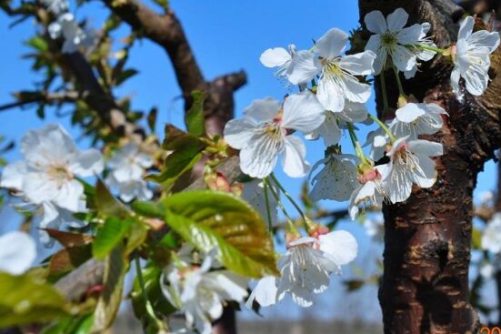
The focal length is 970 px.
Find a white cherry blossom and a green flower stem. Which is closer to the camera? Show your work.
White cherry blossom: pixel (306, 268), depth ≈ 37.4 cm
Green flower stem: pixel (144, 293), depth ≈ 33.6 cm
Depths: 33.6 < 37.4
Answer: green flower stem
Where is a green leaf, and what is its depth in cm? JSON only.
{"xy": [223, 229], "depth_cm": 31.6}
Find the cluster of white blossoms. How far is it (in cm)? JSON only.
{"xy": [329, 120], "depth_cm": 38.6}
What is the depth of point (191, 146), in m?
0.359
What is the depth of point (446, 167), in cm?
44.4
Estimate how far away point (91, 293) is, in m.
0.316
